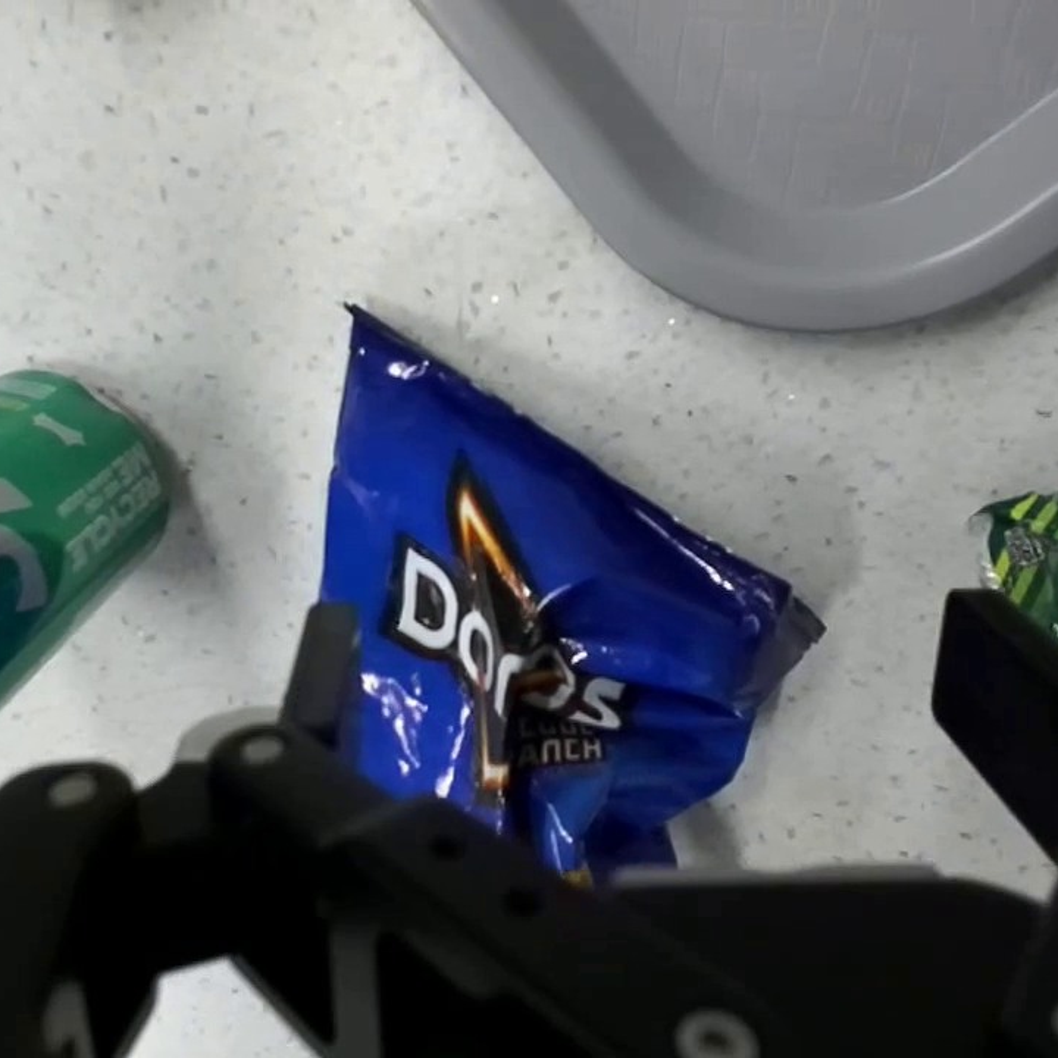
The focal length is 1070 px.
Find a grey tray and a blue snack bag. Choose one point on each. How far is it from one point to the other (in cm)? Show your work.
Grey tray: at (828, 156), depth ≈ 20.7 cm
Blue snack bag: at (579, 641), depth ≈ 20.7 cm
Gap in the image plane ≈ 10.5 cm
Depth gap = 20.7 − 20.7 = 0.0 cm
Straight-line distance = √(gap in the image plane² + depth gap²) = √(10.5² + 0.0²) = 10.5 cm
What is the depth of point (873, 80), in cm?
20.1
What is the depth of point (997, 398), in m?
0.222
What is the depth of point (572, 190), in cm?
20.5
